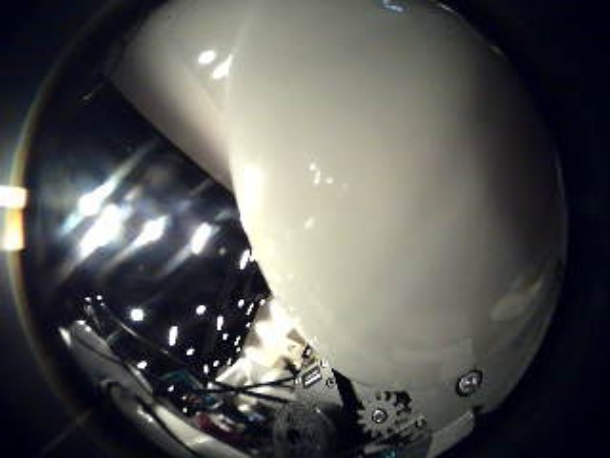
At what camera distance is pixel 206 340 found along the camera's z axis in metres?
3.143
